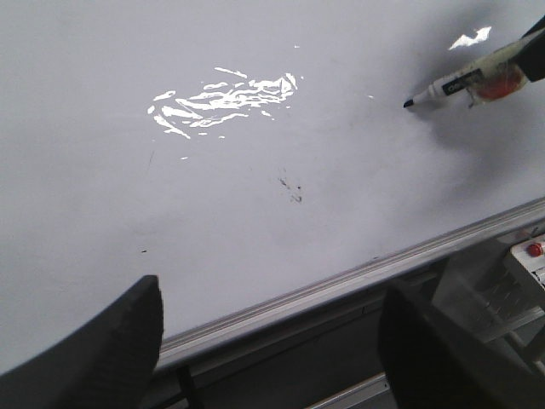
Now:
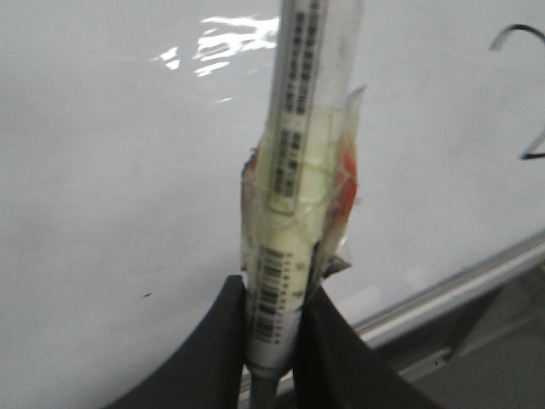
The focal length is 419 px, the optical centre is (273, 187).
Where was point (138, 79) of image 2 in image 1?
[160, 99]
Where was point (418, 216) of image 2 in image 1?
[346, 211]
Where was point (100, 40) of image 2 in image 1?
[139, 73]
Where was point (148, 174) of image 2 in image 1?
[160, 161]
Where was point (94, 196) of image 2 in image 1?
[123, 172]
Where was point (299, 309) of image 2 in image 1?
moved
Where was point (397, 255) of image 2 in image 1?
[331, 238]
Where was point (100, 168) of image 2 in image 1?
[130, 154]
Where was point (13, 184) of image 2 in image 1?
[73, 159]
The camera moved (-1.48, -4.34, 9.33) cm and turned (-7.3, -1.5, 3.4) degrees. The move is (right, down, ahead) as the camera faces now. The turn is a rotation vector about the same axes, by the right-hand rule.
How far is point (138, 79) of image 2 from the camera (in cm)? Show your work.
In image 1: (160, 99)
Lens distortion: small
Corrected for the turn = (160, 99) rotated by (7.3, 1.5, -3.4) degrees = (161, 49)
Disparity in y = 49 − 79 = -30 px
Pixels from centre = 49 − 187 = -138 px
Depth = (focal length × move down − pixels from centre × move ahead) ÷ disparity = (419 × (-4.34) − (-138) × 9.33) ÷ (-30) = (-1818.46 − (-1287.54)) ÷ (-30) = -530.92 ÷ (-30) = 17.7 cm
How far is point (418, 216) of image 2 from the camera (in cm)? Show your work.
In image 1: (346, 211)
Lens distortion: small
Corrected for the turn = (346, 211) rotated by (7.3, 1.5, -3.4) degrees = (357, 153)
Disparity in y = 153 − 216 = -63 px
Pixels from centre = 153 − 187 = -34 px
Depth = (focal length × move down − pixels from centre × move ahead) ÷ disparity = (419 × (-4.34) − (-34) × 9.33) ÷ (-63) = (-1818.46 − (-317.22)) ÷ (-63) = -1501.24 ÷ (-63) = 23.8 cm
